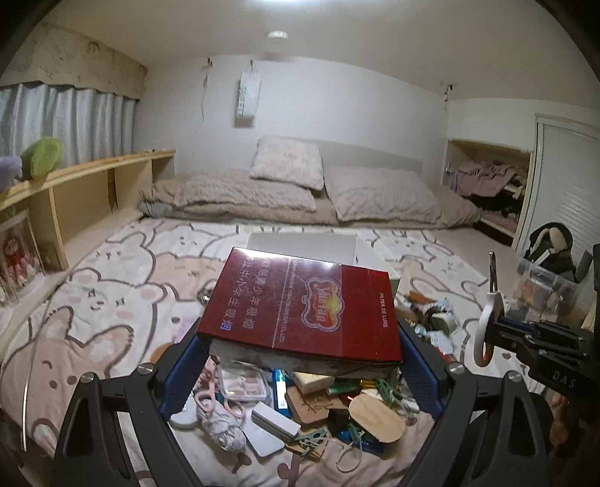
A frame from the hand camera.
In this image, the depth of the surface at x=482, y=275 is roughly 686 millimeters.
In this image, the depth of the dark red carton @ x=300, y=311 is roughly 97 millimeters.
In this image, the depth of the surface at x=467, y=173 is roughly 1274 millimeters.
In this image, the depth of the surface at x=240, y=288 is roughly 101 millimeters.
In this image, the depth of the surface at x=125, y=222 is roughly 787 millimeters.
